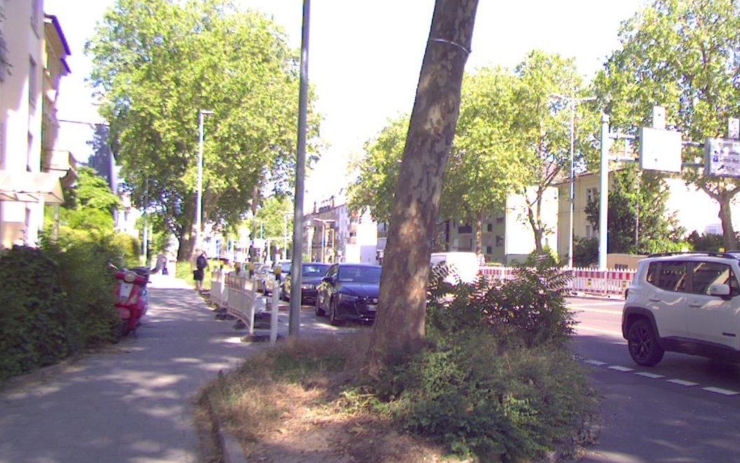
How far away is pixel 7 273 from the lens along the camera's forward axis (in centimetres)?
843

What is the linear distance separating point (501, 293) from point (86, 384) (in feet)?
16.3

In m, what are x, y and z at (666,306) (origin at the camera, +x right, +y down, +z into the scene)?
(4.38, 1.06, 9.79)

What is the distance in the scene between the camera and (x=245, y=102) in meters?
47.2

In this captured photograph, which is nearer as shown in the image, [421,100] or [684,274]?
[421,100]

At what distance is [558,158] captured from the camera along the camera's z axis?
56828mm

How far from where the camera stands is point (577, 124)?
5280cm

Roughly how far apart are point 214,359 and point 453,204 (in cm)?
6656

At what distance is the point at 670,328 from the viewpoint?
381 inches

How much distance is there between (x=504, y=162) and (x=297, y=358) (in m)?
45.6

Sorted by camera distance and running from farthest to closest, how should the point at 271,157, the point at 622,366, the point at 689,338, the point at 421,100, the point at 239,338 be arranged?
the point at 271,157 > the point at 239,338 > the point at 622,366 > the point at 689,338 > the point at 421,100

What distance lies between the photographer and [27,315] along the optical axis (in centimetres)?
834

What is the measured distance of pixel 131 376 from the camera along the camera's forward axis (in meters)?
8.48

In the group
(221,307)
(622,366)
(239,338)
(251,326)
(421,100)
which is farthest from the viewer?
(221,307)

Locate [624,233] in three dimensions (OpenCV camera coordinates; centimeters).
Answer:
(1960, 16, 5152)

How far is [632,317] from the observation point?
35.2ft

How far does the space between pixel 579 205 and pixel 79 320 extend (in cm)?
6034

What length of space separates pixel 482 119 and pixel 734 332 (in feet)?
146

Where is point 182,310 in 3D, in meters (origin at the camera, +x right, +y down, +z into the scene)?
(-4.71, 1.97, 18.83)

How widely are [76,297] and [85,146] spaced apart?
56976 millimetres

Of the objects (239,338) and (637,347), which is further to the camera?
(239,338)

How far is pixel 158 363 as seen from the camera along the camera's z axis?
9.66m

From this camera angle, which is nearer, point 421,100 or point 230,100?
point 421,100
